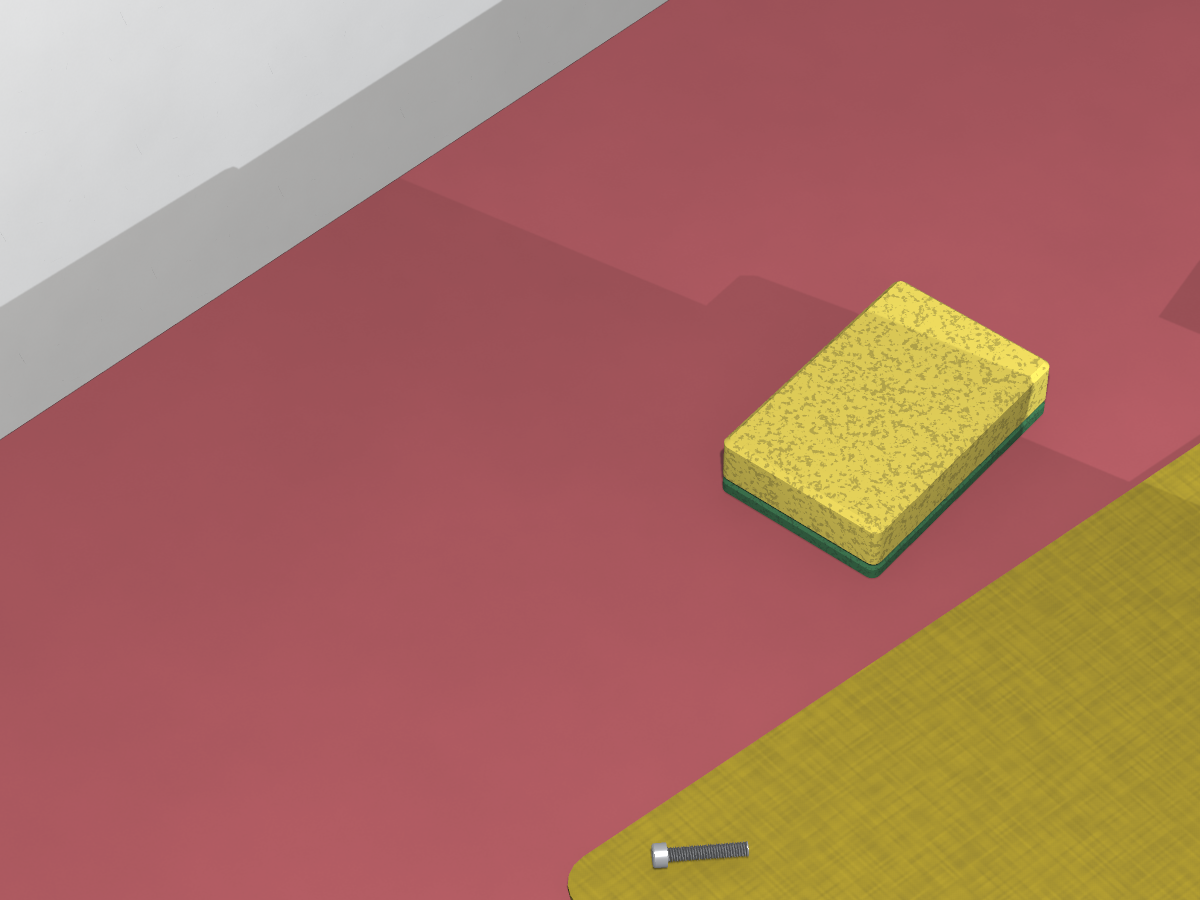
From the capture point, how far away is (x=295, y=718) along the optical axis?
1249 millimetres

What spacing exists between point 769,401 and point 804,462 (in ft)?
0.10

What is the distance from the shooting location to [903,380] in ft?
4.32

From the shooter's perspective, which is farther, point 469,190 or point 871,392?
point 469,190

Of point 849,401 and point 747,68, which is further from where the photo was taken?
point 747,68

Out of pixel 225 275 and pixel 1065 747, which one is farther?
pixel 225 275

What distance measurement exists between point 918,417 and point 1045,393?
54mm

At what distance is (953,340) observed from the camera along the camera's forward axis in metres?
1.33

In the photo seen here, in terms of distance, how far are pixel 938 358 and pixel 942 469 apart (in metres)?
0.05

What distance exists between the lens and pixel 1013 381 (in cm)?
131.5

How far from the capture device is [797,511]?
129.2 centimetres

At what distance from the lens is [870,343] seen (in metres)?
1.33

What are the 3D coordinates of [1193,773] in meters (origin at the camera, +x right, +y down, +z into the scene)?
(0.189, 0.103, 1.231)

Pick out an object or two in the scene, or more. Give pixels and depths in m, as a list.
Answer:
- sponge (885, 428): 1.300 m

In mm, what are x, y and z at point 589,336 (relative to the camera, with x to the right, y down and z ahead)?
(-4, -40, 1365)

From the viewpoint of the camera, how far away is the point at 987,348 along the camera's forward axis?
1326 mm

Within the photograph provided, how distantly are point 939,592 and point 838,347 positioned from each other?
97 millimetres

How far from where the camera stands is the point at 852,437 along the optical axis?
51.09 inches
